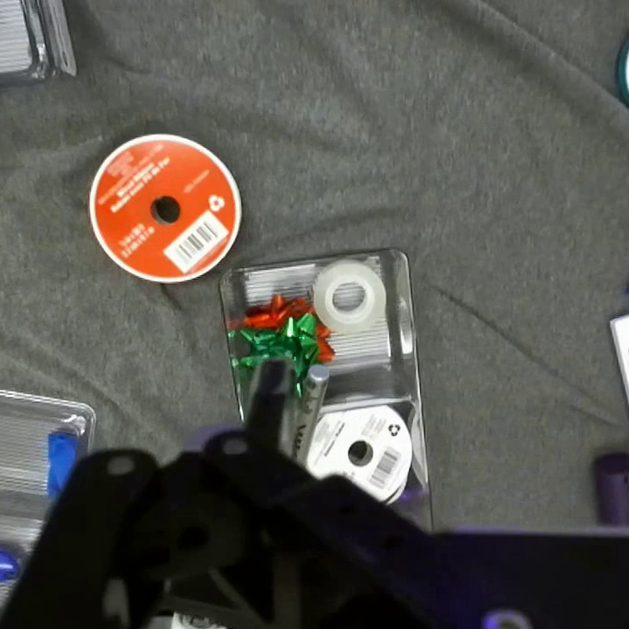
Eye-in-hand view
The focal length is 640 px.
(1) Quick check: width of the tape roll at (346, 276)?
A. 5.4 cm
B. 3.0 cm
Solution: A. 5.4 cm
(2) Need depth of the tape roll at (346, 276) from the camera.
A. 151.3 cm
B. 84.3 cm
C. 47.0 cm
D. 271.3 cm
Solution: C. 47.0 cm
